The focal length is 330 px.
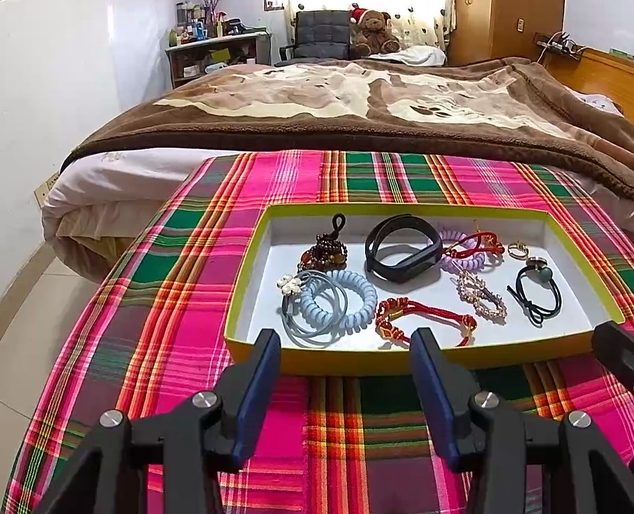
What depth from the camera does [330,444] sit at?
0.159m

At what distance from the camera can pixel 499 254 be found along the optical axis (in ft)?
0.883

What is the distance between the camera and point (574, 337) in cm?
16.0

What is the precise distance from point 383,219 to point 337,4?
8.536 feet

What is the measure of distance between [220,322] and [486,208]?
250mm

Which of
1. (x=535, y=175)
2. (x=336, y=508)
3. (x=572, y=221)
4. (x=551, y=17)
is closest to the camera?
(x=336, y=508)

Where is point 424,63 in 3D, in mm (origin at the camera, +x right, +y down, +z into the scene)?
(735, -1375, 1950)

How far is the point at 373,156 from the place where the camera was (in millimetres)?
439

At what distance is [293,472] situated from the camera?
147 millimetres

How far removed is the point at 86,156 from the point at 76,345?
58.3 centimetres

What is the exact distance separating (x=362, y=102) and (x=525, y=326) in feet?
2.790

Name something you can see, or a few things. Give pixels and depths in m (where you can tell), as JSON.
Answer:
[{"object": "brown blanket", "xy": [348, 96], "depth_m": 0.973}, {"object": "gold ring", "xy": [518, 251]}, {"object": "black wristband", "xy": [402, 246], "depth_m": 0.283}, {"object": "red braided bracelet", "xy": [424, 315]}, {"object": "light blue coil hair tie", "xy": [343, 298]}, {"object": "pearl clip", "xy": [482, 295], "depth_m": 0.230}]

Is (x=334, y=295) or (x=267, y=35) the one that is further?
(x=267, y=35)

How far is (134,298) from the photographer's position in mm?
244

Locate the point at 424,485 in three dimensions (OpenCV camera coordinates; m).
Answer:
(0.053, 0.120, 0.135)

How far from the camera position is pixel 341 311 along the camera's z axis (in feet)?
0.752

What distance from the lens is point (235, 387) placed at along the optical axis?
0.085 meters
